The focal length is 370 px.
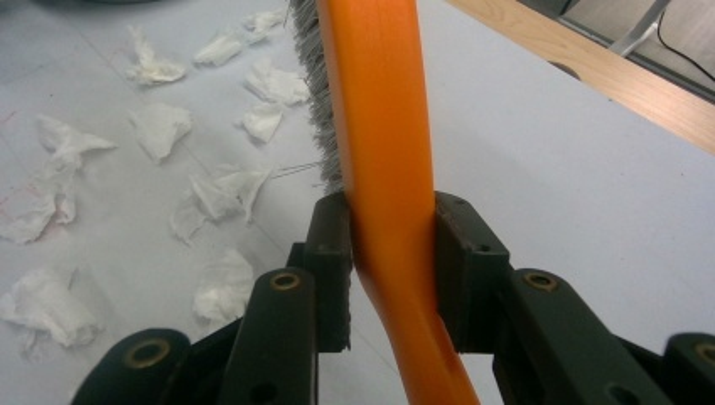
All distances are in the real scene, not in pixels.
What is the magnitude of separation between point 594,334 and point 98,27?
42.7 centimetres

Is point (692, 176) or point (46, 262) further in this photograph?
point (692, 176)

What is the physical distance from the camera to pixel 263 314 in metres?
0.06

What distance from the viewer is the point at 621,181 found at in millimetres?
272

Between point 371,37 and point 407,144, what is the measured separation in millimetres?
25

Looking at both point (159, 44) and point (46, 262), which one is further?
point (159, 44)

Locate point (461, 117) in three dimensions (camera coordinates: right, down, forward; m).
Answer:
(0.085, -0.069, 0.297)

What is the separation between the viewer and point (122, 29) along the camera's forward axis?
333 millimetres

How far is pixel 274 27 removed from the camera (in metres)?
0.34

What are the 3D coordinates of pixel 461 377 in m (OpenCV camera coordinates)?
(0.026, 0.044, 0.092)

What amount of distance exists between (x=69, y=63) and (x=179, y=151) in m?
0.14

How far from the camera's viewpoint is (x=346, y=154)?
93 mm

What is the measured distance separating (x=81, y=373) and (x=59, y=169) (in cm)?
14.3

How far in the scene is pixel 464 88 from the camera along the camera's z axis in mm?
314

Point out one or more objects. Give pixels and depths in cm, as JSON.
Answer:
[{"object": "brush handle", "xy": [380, 144], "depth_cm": 8.8}]

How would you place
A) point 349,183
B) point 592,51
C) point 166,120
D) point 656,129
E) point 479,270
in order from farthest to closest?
1. point 592,51
2. point 656,129
3. point 166,120
4. point 349,183
5. point 479,270

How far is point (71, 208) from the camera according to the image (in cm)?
23.8

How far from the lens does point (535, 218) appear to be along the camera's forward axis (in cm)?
25.2
